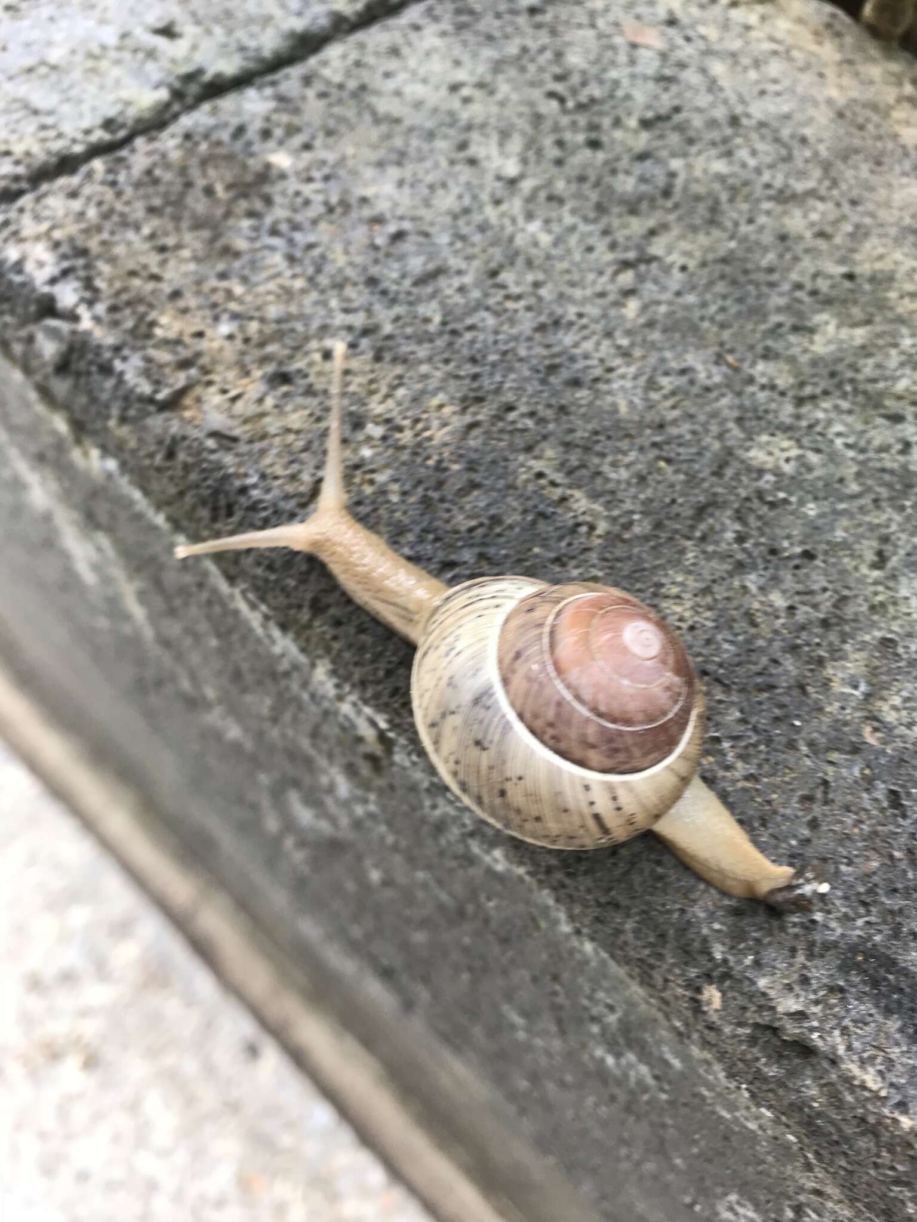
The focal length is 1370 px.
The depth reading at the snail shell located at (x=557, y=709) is 98 mm.
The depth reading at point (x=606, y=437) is 118 mm.
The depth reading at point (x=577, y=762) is 98 mm.
